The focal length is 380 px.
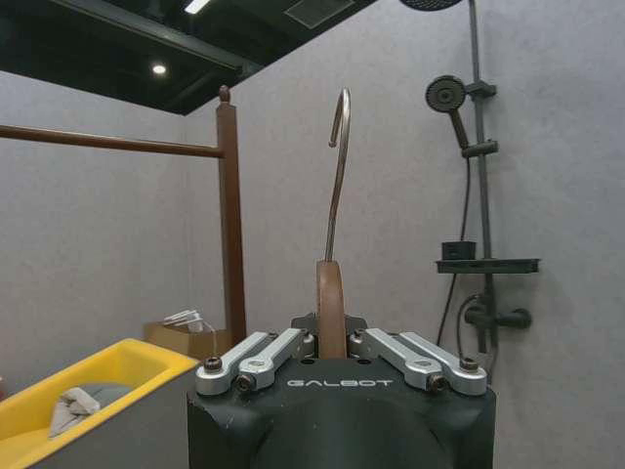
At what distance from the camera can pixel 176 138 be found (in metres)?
2.355

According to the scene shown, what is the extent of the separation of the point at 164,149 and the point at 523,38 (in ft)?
3.665

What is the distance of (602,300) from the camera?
1.033 metres

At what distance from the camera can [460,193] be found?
1.303 metres

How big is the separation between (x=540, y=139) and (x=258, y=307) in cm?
149.2

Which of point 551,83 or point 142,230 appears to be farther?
point 142,230

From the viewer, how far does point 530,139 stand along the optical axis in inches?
45.41

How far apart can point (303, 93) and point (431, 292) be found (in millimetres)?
1106

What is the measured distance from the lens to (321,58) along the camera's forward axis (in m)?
1.756

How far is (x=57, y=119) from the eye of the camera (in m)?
2.072

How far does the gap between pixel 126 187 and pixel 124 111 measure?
44.6cm

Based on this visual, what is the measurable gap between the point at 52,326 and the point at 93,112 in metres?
1.200

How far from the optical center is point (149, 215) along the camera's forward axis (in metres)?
2.304

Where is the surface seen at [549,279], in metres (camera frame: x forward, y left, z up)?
(1.118, -0.703, -0.126)

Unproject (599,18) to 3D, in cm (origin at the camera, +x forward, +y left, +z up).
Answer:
(104.3, -78.8, 59.7)

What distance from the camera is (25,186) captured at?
1983mm

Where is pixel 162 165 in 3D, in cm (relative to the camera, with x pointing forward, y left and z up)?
(235.5, 90.2, 44.0)

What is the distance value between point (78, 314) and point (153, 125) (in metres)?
1.176

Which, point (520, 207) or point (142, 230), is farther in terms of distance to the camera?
point (142, 230)

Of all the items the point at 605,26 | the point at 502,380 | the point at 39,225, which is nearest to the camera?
the point at 605,26

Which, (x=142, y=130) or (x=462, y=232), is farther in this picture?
(x=142, y=130)

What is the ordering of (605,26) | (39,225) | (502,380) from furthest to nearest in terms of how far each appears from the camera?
1. (39,225)
2. (502,380)
3. (605,26)

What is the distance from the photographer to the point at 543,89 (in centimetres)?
113.1
